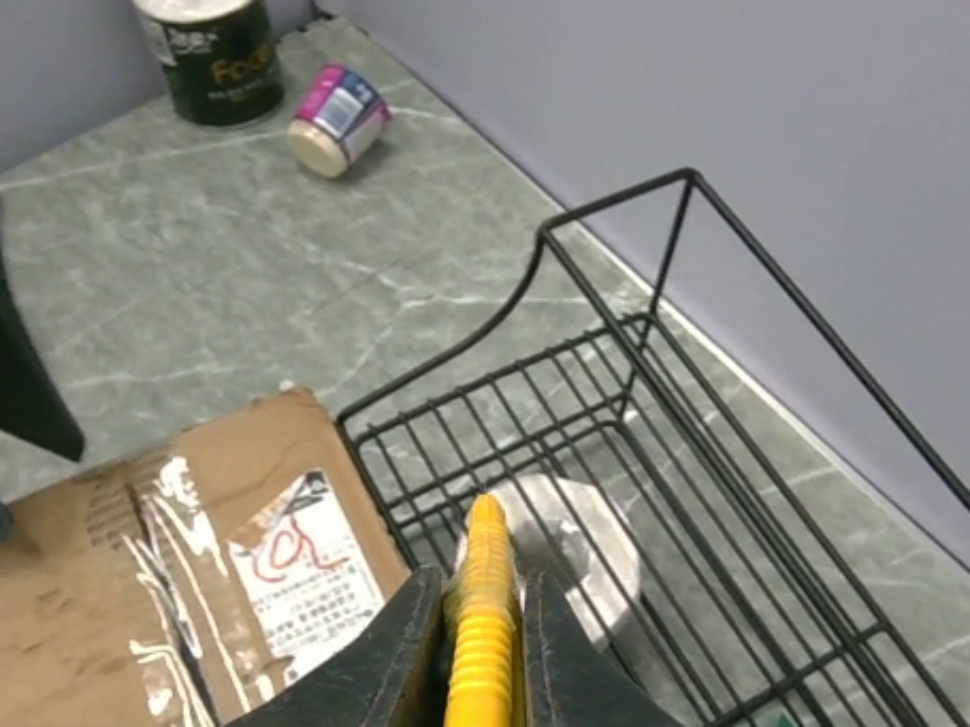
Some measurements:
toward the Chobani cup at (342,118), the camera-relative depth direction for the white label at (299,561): farther
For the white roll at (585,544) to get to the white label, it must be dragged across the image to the left.
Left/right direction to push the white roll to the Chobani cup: left.
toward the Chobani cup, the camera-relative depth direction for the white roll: farther
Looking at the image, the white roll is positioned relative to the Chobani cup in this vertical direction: down.
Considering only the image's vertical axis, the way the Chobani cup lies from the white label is up.
